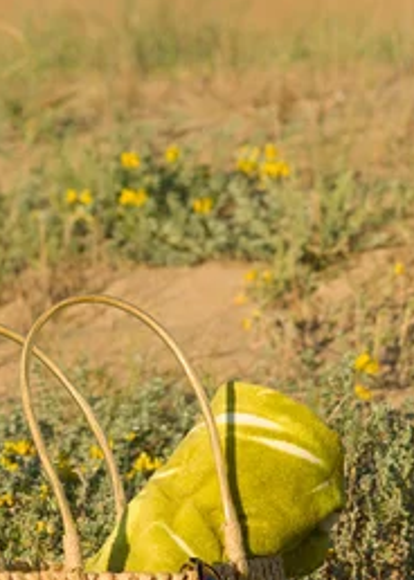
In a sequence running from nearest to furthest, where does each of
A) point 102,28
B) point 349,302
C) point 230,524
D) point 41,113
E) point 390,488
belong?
point 230,524 → point 390,488 → point 349,302 → point 41,113 → point 102,28

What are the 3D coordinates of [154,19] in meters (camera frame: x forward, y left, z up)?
(16.01, 0.23, 1.20)

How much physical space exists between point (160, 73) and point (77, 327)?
450cm

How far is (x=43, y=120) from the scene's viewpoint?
44.1 feet

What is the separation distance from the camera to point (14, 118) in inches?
542

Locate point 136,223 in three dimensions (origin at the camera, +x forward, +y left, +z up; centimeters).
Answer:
(1117, 22, 20)

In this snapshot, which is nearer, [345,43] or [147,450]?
[147,450]

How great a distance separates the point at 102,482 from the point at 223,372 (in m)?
1.83

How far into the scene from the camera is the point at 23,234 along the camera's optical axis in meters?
11.2

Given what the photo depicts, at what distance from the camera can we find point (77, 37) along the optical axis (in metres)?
15.8

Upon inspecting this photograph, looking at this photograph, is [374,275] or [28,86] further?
[28,86]

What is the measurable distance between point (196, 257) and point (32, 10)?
234 inches

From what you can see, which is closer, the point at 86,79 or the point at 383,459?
the point at 383,459

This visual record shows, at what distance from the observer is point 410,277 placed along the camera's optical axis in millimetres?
10338

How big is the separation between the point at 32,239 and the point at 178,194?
0.50m

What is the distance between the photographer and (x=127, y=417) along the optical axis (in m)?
8.54

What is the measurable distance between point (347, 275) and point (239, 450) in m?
4.12

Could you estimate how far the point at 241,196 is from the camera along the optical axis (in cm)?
1105

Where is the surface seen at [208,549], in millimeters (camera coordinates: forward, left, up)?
(6317, -2, -453)

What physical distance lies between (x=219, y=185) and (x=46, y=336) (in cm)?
96

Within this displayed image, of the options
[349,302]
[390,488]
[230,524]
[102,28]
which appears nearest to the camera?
[230,524]

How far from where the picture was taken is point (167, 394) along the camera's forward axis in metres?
9.15

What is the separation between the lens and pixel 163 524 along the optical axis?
20.8ft
